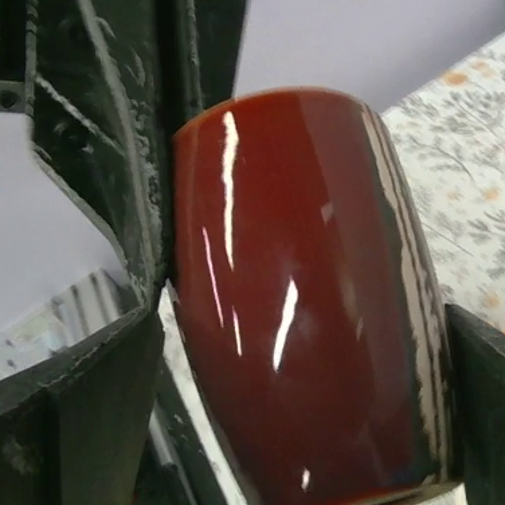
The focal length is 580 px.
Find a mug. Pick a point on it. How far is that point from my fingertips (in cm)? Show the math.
Where the fingertips would meet: at (296, 318), depth ≈ 14.9 cm
Mug: at (304, 290), depth ≈ 11.1 cm
Ahead = object depth - fingertip depth = 11.1 - 14.9 = -3.8 cm
Right of the fingertips ≈ 0.2 cm
Down from the fingertips ≈ -1.0 cm
Total distance = sqrt(ahead^2 + right^2 + down^2) = sqrt((-3.8)^2 + 0.2^2 + (-1.0)^2) = 3.9 cm
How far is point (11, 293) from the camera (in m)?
0.769
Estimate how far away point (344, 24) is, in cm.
75.7
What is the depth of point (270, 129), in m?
0.126
